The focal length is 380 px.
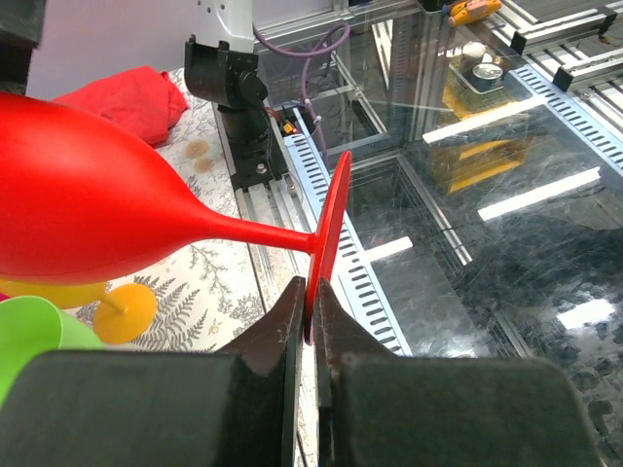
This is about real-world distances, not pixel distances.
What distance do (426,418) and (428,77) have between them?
2.196 feet

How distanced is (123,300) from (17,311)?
6.63 inches

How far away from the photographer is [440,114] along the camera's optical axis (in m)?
0.56

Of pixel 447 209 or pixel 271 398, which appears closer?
pixel 271 398

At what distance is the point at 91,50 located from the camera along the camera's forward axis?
0.69 metres

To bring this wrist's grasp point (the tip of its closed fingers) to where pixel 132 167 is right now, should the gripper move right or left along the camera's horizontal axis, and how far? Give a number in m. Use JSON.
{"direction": "left", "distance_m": 0.066}

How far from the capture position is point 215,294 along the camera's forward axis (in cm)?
43.9

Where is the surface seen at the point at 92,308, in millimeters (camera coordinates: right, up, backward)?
(-262, -84, -446)

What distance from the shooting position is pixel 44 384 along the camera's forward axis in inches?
1.28

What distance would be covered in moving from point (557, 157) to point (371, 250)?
28.4cm

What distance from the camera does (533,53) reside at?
2.018ft

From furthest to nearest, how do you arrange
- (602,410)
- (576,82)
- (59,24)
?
1. (59,24)
2. (576,82)
3. (602,410)

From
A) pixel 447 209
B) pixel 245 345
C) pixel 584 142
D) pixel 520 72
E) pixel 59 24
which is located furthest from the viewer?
pixel 59 24

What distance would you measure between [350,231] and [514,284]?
190mm

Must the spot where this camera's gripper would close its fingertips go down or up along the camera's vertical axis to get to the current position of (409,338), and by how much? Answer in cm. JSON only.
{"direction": "down", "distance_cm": 8.3}

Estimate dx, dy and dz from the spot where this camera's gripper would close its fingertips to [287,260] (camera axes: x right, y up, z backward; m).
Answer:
(-0.027, -0.007, -0.305)

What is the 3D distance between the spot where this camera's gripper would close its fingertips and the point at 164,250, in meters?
0.06

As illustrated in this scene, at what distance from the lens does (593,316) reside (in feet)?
1.24

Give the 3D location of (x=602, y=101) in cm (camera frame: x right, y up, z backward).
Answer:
(41.5, 19.7, -53.7)

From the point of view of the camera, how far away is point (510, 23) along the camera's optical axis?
2.195 feet

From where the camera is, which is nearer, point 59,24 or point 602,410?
point 602,410

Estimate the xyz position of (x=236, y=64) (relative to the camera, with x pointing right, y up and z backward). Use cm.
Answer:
(-9.1, 20.5, -44.3)

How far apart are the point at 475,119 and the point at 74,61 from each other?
2.348 feet

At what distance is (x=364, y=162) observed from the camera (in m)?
0.53

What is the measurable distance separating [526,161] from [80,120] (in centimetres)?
51.3

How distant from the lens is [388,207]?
478 mm

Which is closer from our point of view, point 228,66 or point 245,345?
point 245,345
